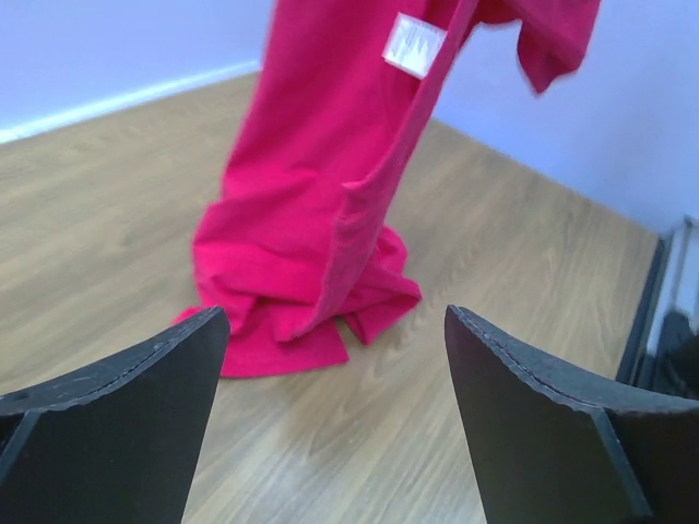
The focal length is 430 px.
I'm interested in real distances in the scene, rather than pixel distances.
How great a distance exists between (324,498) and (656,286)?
1.624 feet

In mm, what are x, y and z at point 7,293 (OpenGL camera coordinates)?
(-300, -22, -367)

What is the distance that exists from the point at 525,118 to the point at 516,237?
9.95 inches

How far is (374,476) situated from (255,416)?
102 mm

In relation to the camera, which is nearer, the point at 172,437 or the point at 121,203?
the point at 172,437

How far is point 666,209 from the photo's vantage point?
0.65 metres

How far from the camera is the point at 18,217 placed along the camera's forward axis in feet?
1.40

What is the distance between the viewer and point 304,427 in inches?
13.21

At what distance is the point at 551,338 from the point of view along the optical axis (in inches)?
17.65

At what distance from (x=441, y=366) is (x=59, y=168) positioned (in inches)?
18.78

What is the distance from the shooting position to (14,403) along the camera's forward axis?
0.226 ft

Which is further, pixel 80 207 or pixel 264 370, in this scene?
pixel 80 207

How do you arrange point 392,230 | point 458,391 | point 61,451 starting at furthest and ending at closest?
point 392,230 → point 458,391 → point 61,451

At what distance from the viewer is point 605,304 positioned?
0.50 m

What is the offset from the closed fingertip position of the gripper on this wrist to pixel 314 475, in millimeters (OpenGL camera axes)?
(-23, -136, -163)

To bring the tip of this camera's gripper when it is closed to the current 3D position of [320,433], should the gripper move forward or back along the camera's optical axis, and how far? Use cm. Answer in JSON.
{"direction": "forward", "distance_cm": 18.5}

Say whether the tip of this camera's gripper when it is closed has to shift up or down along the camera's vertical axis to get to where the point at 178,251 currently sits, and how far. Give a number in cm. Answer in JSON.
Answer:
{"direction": "up", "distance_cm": 3.3}

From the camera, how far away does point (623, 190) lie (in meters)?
0.67

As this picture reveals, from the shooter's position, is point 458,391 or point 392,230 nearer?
point 458,391

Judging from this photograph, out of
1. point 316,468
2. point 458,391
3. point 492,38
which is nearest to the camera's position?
point 458,391

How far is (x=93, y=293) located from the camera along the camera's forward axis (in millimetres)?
383

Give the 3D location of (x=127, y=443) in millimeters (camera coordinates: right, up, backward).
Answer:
(-46, -36, -86)

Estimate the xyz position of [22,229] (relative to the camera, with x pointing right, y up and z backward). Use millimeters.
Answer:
(-326, 38, -417)

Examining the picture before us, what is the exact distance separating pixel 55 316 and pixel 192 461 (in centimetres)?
31.8

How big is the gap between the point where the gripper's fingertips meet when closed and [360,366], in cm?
24.5

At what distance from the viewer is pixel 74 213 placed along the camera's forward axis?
44.4 centimetres

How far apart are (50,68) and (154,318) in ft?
1.25
